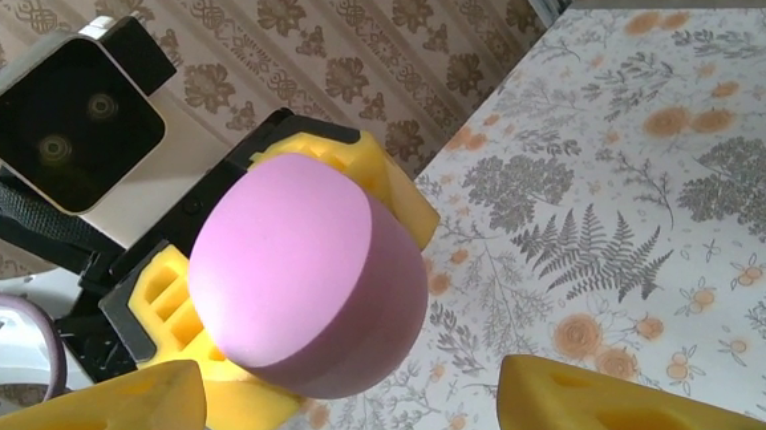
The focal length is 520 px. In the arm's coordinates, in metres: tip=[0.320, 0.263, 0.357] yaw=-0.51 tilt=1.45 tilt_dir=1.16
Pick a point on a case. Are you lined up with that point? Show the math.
Case: pixel (308, 271)
Spot straight below the gripper: (351, 381)
Offset right in the picture ≈ 0.005 m (measured in the arm's xy plane; from this camera angle, the point appears left of the landing spot)
Offset up in the picture ≈ 0.009 m
Picture right, in the arm's axes = (cos(yaw), sin(yaw)) = (cos(-0.51), sin(-0.51)) = (0.873, -0.488)
Picture up, in the arm's axes = (-sin(yaw), cos(yaw)) = (0.488, 0.873)
Move = offset right · picture right + offset up · picture up = 0.005 · (0.873, -0.488) + 0.009 · (0.488, 0.873) = (0.009, 0.005) m
New position = tip + move = (0.320, 0.263) + (0.009, 0.005) = (0.329, 0.268) m
Distance to move = √(0.009² + 0.005²) = 0.010 m
Lined up (within 0.02 m)? 0.010 < 0.02, so yes
